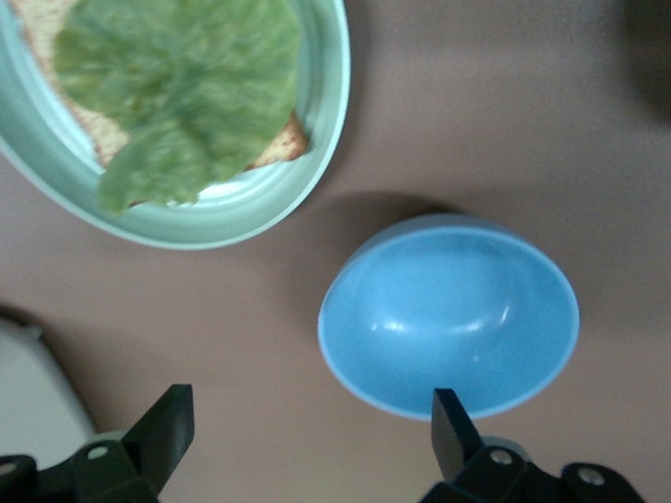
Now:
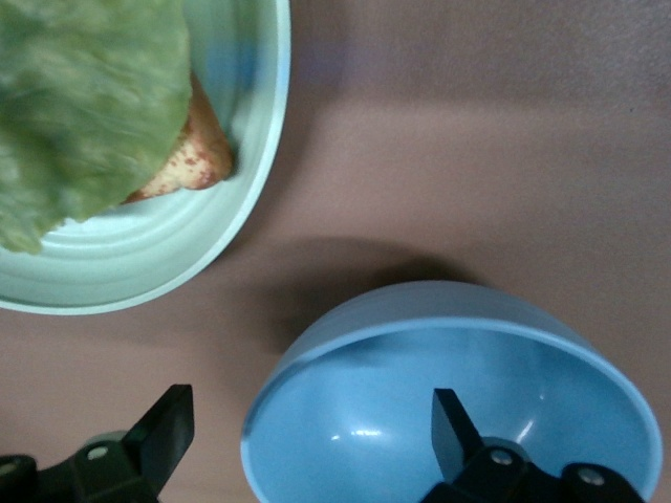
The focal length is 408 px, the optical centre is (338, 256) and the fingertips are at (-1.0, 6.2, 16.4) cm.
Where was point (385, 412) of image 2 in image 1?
[406, 311]
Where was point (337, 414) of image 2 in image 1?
[375, 312]
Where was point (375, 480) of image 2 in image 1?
[402, 359]
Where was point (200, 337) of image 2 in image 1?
[280, 265]
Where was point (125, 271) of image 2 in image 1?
[231, 220]
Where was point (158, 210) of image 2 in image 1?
[254, 177]
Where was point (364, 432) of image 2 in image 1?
[392, 325]
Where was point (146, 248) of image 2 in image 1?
[246, 203]
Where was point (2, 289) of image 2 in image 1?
[154, 233]
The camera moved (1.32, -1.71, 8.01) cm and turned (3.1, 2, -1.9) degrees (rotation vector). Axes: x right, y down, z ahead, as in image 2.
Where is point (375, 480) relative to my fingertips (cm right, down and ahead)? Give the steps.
In image 1: (402, 359)
Lens distortion: small
Without the rotation = (402, 359) rotated by (-3.1, -2, 1.9) degrees = (385, 384)
Disparity in y = 384 - 480 = -96 px
Pixels from centre = 384 - 256 = 128 px
Depth = (focal length * move down - pixels from centre * move ahead) / disparity = (408 * (-1.71) - 128 * 8.01) / (-96) = (-697.68 - 1025.28) / (-96) = -1722.96 / (-96) = 17.9 cm
Right of the camera = (x - centre x) * depth / focal length = (375 - 338) * 17.9 / 408 = 1.6 cm
Down from the camera = (y - centre y) * depth / focal length = (480 - 256) * 17.9 / 408 = 9.8 cm
Offset = (right, down, depth) - fingertips = (1.6, 9.8, 17.9) - (-1.0, 6.2, 16.4) = (2.6, 3.6, 1.5) cm
Between the fingers? no
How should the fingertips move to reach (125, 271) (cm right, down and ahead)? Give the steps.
In image 1: (231, 220)
Lens distortion: small
Without the rotation = (231, 220) rotated by (-3.1, -2, 1.9) degrees = (217, 238)
Disparity in x = 217 - 125 = 92 px
Pixels from centre = 217 - 338 = -121 px
Depth = (focal length * move right - pixels from centre * move ahead) / disparity = (408 * 1.32 - (-121) * 8.01) / 92 = (538.56 - (-969.21)) / 92 = 1507.77 / 92 = 16.4 cm
Right of the camera = (x - centre x) * depth / focal length = (125 - 338) * 16.4 / 408 = -8.6 cm
Down from the camera = (y - centre y) * depth / focal length = (271 - 256) * 16.4 / 408 = 0.6 cm
Offset = (right, down, depth) - fingertips = (-8.6, 0.6, 16.4) - (-1.0, 6.2, 16.4) = (-7.6, -5.6, 0.0) cm
Between the fingers? no
